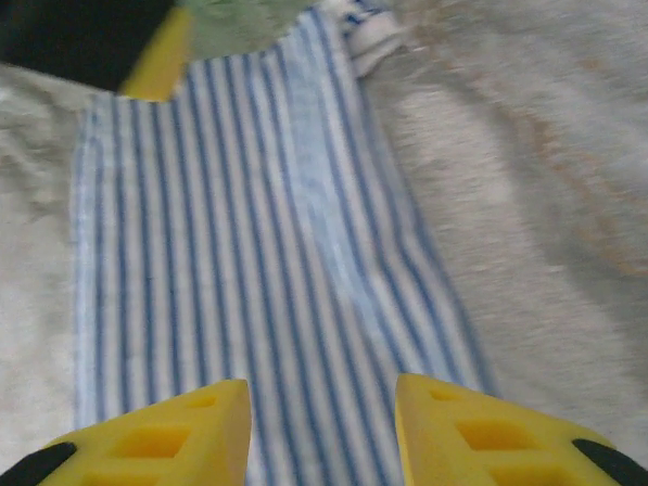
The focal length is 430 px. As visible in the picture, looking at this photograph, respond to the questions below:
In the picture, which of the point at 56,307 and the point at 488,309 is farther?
the point at 56,307

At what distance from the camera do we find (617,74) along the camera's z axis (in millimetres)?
186

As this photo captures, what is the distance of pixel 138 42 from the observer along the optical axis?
126mm

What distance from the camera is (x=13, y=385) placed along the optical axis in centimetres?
21.8

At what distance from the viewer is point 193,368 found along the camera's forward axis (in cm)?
19.7

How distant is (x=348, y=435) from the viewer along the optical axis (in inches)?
6.87

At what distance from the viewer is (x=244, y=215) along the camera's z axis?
0.694 ft

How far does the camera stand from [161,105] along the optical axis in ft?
0.795

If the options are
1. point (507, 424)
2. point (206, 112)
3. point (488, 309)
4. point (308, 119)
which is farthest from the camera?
point (206, 112)

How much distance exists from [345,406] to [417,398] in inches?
4.18

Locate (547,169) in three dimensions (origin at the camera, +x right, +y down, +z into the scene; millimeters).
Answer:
(97, -32, 183)

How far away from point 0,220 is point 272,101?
18.0 centimetres

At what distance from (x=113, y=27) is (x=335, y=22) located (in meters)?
0.137

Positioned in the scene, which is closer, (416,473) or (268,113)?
(416,473)

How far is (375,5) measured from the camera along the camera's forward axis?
22.5 cm

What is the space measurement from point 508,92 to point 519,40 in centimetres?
2.9

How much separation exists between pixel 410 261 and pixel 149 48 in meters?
0.127

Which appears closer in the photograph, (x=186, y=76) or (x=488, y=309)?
(x=488, y=309)

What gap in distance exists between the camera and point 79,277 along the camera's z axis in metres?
0.225

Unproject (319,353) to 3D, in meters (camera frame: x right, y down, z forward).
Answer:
(-0.002, 0.048, 0.186)

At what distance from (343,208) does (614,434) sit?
13.4cm

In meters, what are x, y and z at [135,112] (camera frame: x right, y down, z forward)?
(-0.111, -0.077, 0.246)

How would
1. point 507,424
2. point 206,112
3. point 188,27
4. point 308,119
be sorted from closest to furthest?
point 507,424, point 188,27, point 308,119, point 206,112
